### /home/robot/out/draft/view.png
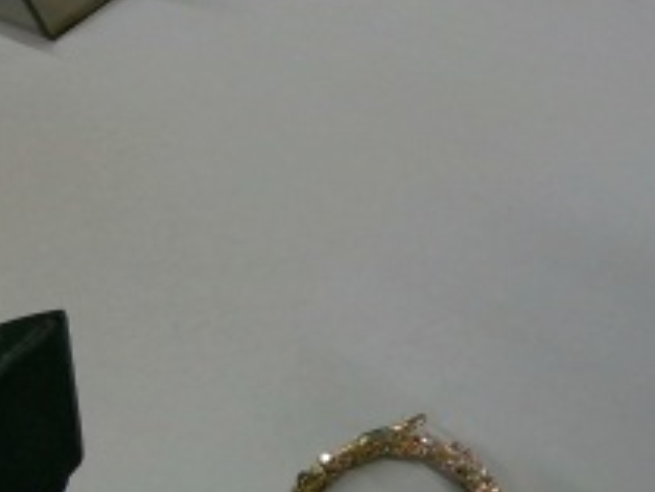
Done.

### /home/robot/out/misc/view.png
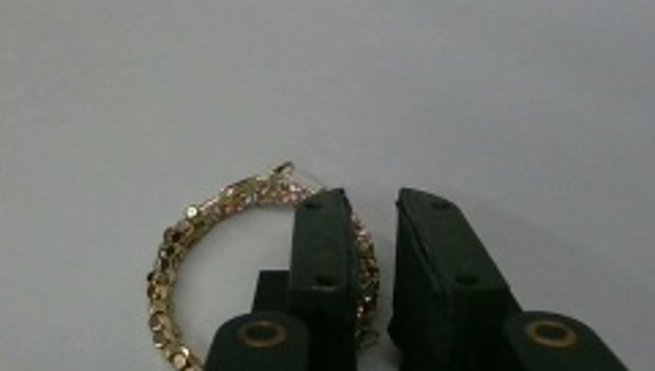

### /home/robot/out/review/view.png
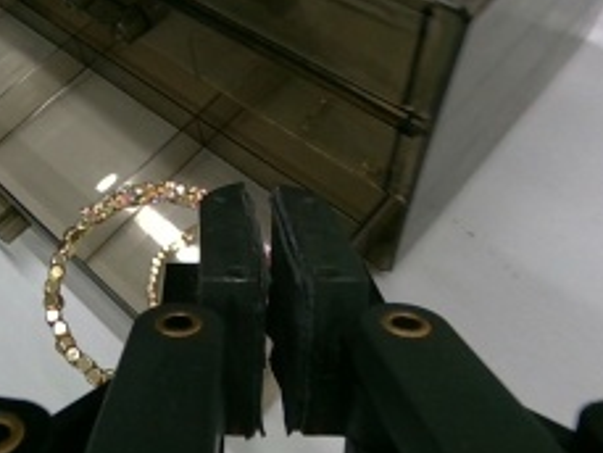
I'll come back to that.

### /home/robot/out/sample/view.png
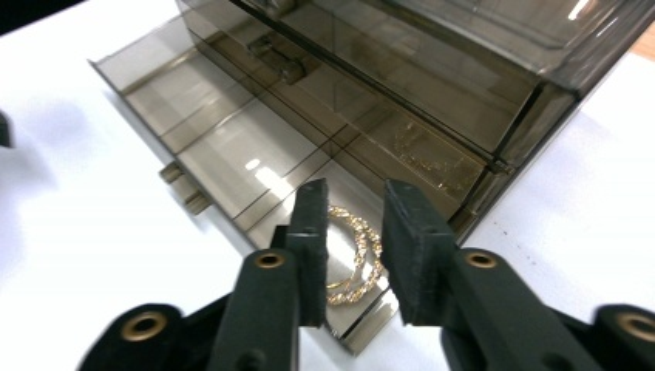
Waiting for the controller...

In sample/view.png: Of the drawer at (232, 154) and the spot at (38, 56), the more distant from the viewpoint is the spot at (38, 56).
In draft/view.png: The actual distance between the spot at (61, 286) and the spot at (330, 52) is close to 135 millimetres.
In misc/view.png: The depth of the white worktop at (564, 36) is 144 millimetres.
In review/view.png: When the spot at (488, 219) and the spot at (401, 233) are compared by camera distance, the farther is the spot at (488, 219).
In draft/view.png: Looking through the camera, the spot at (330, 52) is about 268 millimetres away.
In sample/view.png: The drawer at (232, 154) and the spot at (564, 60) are 166 millimetres apart.
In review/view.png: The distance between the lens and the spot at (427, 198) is 169 millimetres.
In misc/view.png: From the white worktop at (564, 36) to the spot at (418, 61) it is 35 millimetres.
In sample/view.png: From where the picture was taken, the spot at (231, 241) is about 173 millimetres away.
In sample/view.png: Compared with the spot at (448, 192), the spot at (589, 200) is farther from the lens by 44 millimetres.
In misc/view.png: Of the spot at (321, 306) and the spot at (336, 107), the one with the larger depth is the spot at (336, 107).
